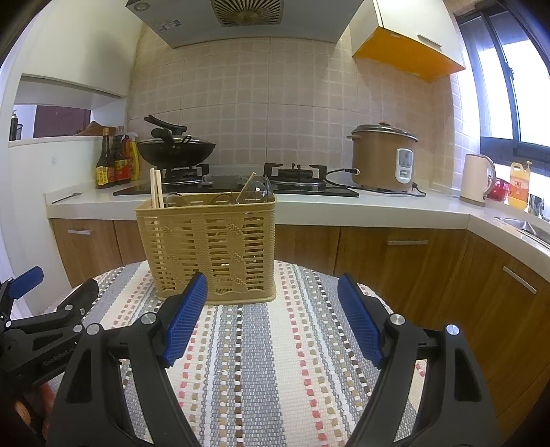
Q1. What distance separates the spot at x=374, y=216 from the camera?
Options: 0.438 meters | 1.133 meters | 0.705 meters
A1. 0.438 meters

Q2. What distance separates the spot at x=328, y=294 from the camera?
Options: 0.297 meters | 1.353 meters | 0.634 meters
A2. 0.297 meters

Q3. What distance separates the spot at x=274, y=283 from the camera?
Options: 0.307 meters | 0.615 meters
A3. 0.307 meters

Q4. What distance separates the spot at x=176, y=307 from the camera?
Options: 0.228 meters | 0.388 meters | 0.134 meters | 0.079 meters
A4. 0.079 meters

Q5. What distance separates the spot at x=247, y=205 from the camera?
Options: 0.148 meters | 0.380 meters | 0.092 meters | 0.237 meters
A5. 0.237 meters

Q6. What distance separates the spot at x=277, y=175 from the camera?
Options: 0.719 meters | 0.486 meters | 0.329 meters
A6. 0.719 meters

